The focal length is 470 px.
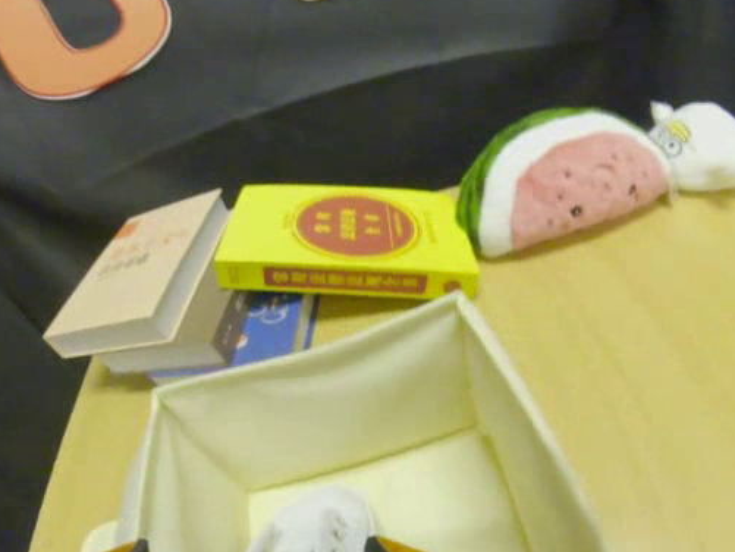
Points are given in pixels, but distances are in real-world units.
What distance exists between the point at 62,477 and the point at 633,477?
22.66 inches

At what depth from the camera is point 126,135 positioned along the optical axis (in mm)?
642

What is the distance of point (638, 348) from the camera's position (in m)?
0.38

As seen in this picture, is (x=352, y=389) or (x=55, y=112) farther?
(x=55, y=112)

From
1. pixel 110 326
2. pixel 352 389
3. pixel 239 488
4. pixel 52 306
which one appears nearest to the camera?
pixel 352 389

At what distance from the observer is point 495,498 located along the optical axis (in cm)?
29.6

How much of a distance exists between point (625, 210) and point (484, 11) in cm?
41.1

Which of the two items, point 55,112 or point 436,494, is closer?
point 436,494

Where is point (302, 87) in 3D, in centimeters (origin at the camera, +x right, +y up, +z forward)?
(-8.0, 32.7, 65.3)

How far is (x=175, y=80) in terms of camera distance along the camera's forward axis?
61.2 centimetres

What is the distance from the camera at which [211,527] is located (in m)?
0.24

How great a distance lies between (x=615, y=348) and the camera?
0.39 m

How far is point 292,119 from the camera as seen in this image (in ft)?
2.22

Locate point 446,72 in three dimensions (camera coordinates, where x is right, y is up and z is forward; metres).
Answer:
(0.139, 0.364, 0.668)

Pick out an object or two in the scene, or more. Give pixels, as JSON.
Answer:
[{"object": "table", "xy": [677, 389]}, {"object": "open storage box", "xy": [530, 448]}]

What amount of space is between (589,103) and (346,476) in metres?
0.79

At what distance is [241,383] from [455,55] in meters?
0.65

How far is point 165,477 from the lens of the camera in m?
0.22
